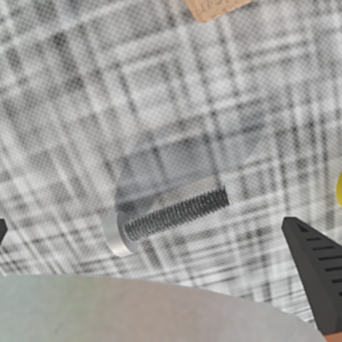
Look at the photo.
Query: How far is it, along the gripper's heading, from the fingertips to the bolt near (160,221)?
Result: 18 mm
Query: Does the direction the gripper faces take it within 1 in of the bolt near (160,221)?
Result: Yes
